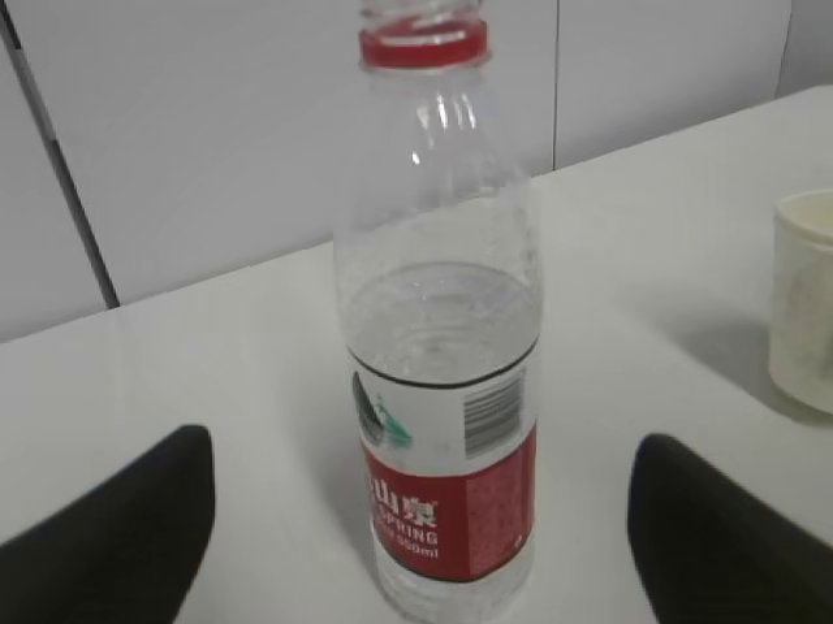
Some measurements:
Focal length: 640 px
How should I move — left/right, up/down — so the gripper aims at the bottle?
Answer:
0.2 centimeters to the right / 2.3 centimeters up.
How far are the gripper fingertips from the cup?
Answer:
23.8 centimeters.
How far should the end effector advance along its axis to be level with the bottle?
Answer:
5.5 centimeters.
